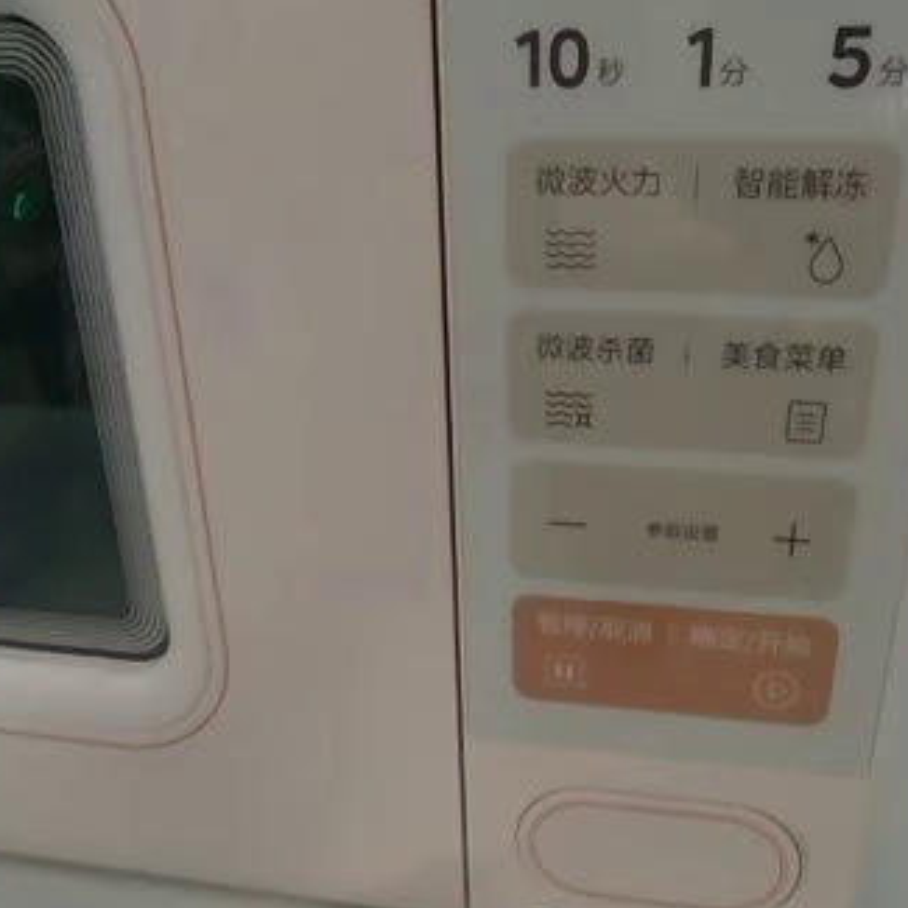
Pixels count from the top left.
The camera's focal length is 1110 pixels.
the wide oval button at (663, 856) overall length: 2.3 inches.
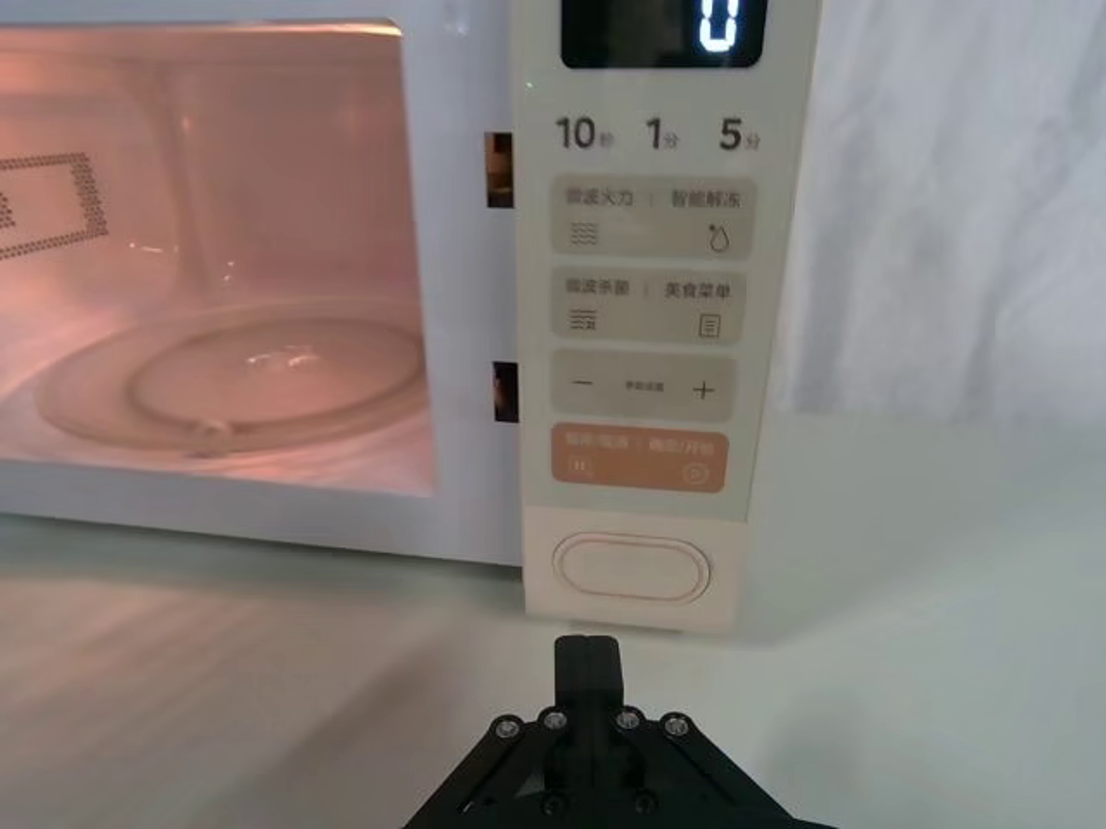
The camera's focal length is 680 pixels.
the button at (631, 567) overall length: 2.2 inches.
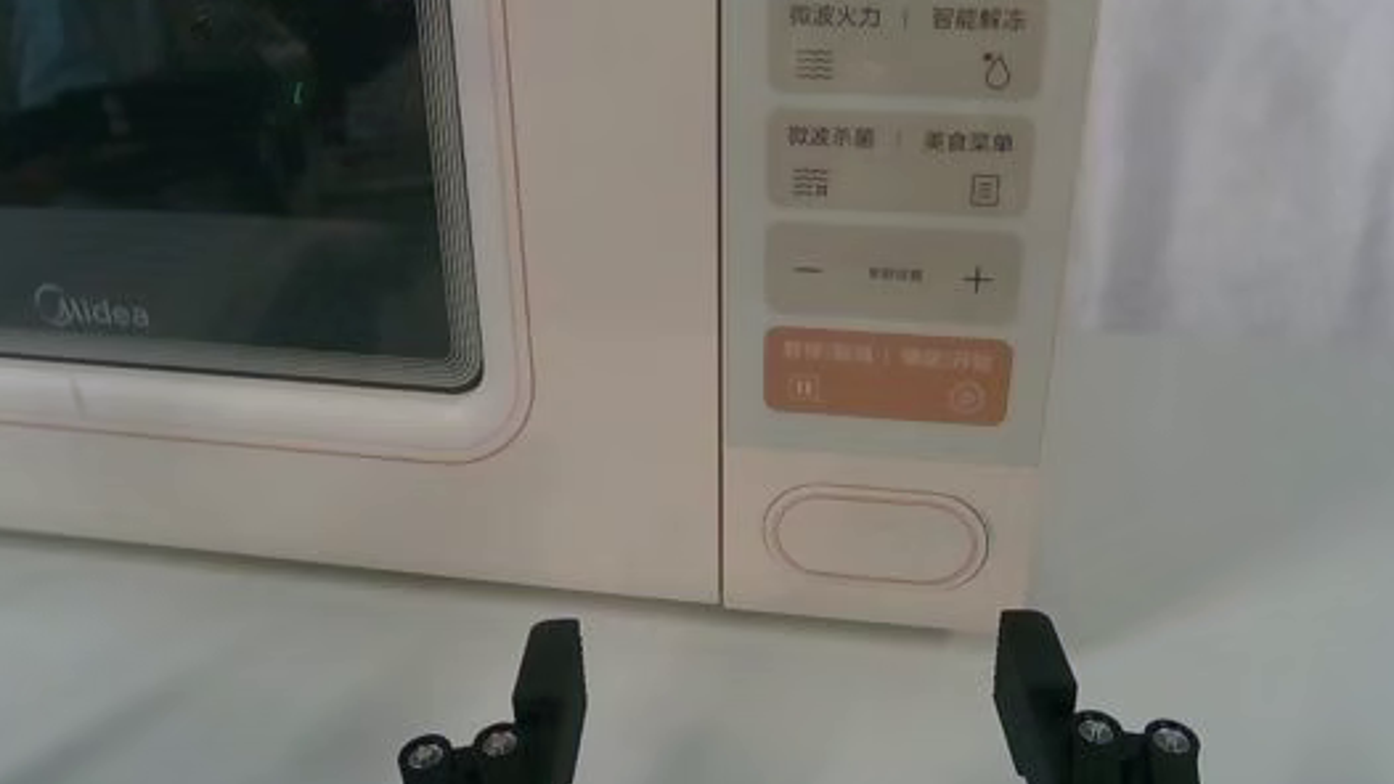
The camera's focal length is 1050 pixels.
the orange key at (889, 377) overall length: 2.3 inches.
